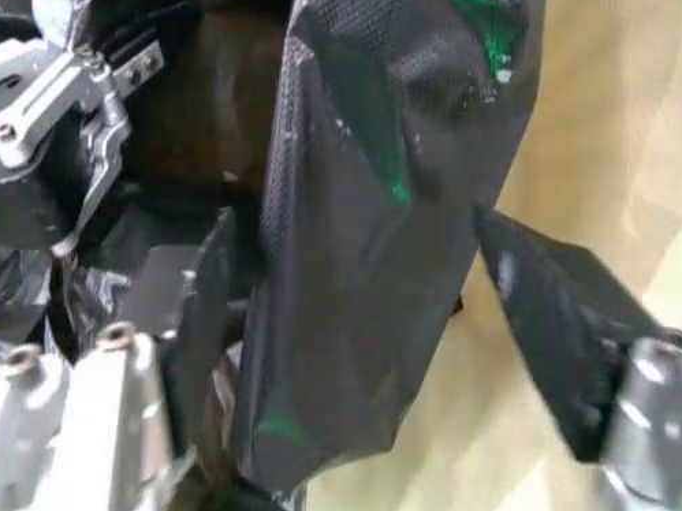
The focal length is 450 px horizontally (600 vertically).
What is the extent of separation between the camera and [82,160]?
169 millimetres

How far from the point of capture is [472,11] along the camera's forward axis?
4.73 inches

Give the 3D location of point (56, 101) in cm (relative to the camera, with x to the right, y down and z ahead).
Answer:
(-10.5, -4.2, 15.3)

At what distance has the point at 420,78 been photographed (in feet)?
0.40

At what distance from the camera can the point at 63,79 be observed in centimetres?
15.8

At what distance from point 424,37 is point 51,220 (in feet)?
0.47

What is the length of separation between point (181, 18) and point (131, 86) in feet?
0.13

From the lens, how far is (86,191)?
6.78 inches

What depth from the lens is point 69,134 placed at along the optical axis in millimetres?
162

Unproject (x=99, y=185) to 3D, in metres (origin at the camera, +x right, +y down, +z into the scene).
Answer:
(-0.101, -0.022, 0.175)

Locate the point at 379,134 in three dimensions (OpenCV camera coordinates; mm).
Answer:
(10, -26, 125)

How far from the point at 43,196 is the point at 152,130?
7.5cm

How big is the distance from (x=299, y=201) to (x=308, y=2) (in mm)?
40

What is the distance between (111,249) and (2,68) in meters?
0.07

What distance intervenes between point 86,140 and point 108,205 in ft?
0.09

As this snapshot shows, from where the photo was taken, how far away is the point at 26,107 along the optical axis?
0.490 feet

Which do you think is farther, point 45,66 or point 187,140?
point 187,140

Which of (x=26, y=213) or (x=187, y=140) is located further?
(x=187, y=140)

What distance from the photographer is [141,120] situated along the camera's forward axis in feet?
0.71

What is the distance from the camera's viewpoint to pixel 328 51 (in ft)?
0.38
